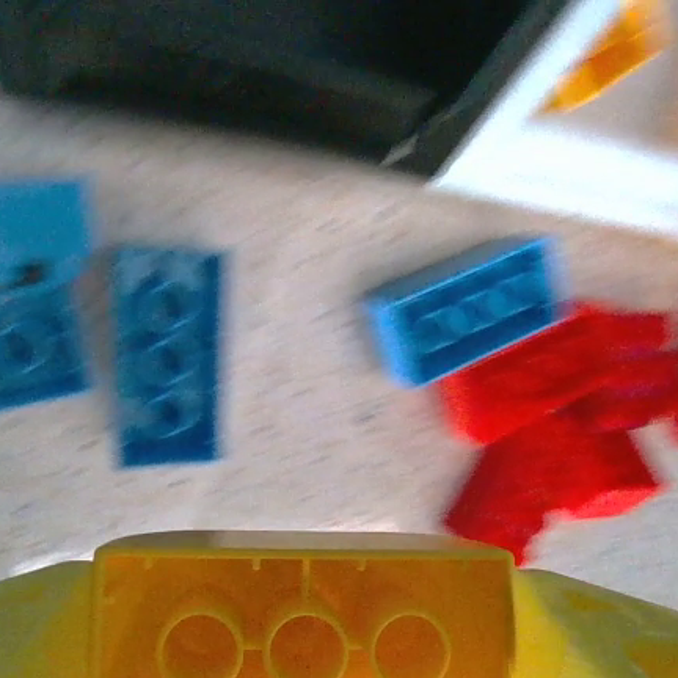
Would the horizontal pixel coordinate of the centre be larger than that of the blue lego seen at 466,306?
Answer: No.
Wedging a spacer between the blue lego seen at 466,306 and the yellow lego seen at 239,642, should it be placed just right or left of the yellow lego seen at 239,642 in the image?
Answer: Right.
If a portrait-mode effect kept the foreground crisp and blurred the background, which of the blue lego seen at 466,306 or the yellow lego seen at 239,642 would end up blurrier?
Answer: The blue lego.
